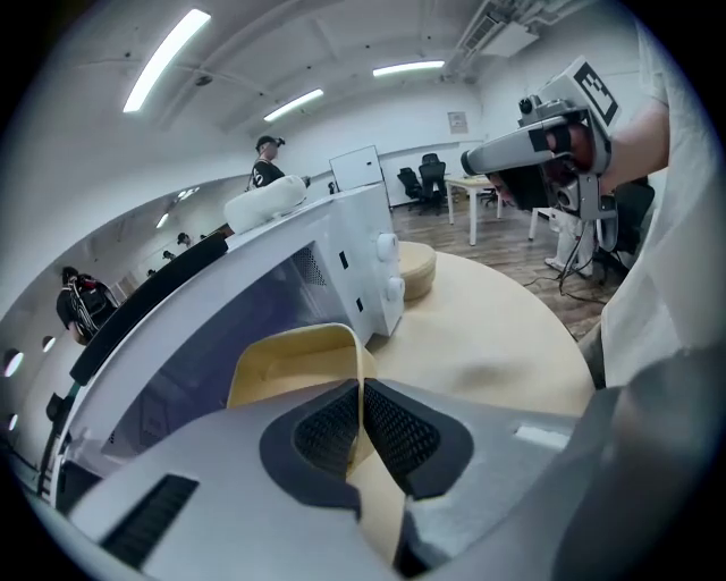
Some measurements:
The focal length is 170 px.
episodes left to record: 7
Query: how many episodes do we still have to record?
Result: There are 7 episodes left to record.
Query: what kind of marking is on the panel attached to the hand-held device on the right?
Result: a black and white square fiducial-style marker
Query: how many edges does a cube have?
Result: A cube has 12 edges.
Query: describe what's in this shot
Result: A fisheye gripper-camera view shows black-padded jaws at a yellowish container beside a white microwave on a round table, with another hand-held device at the right and an office-like room behind.
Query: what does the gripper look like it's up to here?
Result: It seems to be gripping the yellowish container by its rim next to the microwave.
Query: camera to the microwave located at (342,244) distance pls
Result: ~210 mm.
